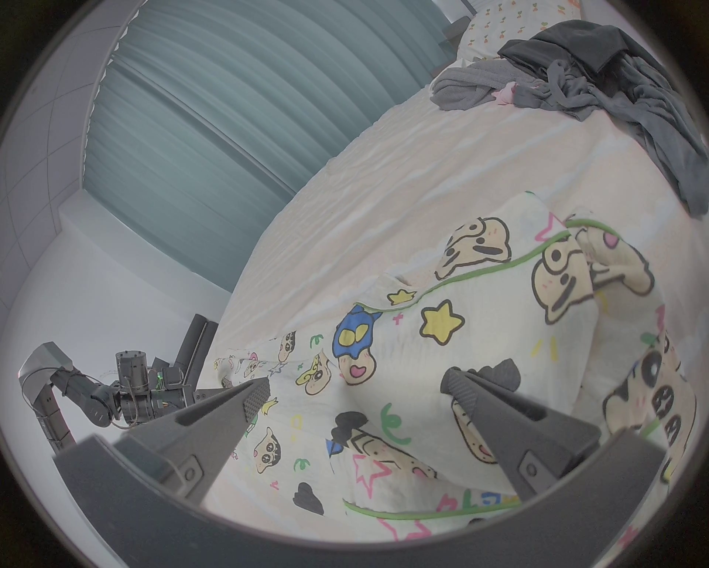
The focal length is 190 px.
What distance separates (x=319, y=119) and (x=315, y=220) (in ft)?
3.539

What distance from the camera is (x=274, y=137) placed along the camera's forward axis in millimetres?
1060

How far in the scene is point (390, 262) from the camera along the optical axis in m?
0.183

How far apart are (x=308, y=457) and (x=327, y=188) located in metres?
0.653

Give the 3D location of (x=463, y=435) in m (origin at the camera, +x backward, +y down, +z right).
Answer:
(-0.071, 0.074, 0.054)

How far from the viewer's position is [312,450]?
0.399 ft

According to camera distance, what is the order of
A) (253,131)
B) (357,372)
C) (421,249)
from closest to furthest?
(357,372) → (421,249) → (253,131)

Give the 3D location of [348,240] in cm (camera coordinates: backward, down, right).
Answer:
(-27.1, -6.4, -0.8)

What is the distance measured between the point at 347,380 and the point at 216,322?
2.543m

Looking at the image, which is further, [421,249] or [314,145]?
[314,145]

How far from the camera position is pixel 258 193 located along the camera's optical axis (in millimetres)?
1359

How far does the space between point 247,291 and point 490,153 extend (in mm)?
742

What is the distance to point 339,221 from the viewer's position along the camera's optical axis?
338 mm

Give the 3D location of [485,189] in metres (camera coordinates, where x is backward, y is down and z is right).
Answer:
(-0.143, -0.088, 0.121)

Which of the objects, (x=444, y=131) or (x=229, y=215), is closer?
(x=444, y=131)

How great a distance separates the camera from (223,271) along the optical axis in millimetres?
1986

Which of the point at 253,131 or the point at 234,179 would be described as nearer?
the point at 253,131

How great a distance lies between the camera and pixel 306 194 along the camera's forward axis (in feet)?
2.736

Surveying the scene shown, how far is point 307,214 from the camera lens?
57.1cm

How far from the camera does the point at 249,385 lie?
7.5 centimetres

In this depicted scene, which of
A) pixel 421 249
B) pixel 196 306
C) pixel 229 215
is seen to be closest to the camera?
pixel 421 249

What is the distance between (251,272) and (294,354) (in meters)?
0.724

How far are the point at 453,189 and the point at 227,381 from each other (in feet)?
1.444
